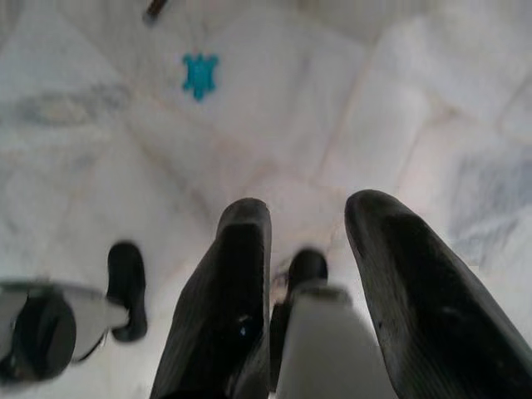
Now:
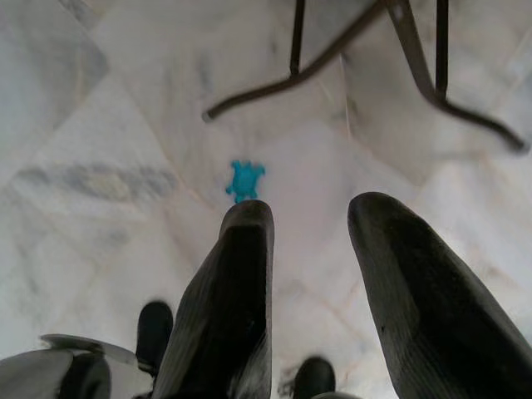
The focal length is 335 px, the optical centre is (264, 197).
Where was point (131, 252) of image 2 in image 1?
[102, 171]
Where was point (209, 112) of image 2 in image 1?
[149, 11]
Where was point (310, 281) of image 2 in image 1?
[283, 159]
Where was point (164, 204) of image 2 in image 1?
[124, 116]
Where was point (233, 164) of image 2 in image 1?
[184, 60]
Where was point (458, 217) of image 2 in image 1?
[415, 68]
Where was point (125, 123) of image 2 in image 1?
[65, 45]
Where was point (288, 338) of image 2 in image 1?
[273, 217]
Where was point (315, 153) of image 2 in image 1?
[265, 34]
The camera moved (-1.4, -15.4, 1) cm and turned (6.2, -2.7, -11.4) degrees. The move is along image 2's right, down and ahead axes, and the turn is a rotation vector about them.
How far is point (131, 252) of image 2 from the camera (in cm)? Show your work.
Same point in image 1: (102, 171)
Lens distortion: small
With the camera's turn undone = (102, 171) rotated by (-6.2, 2.7, 11.4) degrees = (127, 178)
Disparity in y = 178 − 252 = -74 px
Pixels from centre = 178 − 197 = -19 px
Depth = (focal length × move down − pixels from centre × move ahead) ÷ disparity = (335 × (-15.4) − (-19) × 1) ÷ (-74) = (-5159 − (-19)) ÷ (-74) = -5140 ÷ (-74) = 69.5 cm
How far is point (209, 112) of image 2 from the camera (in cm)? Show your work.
Same point in image 1: (149, 11)
Lens distortion: small
With the camera's turn undone = (149, 11) rotated by (-6.2, 2.7, 11.4) degrees = (205, 42)
Disparity in y = 42 − 112 = -70 px
Pixels from centre = 42 − 197 = -155 px
Depth = (focal length × move down − pixels from centre × move ahead) ÷ disparity = (335 × (-15.4) − (-155) × 1) ÷ (-70) = (-5159 − (-155)) ÷ (-70) = -5004 ÷ (-70) = 71.5 cm
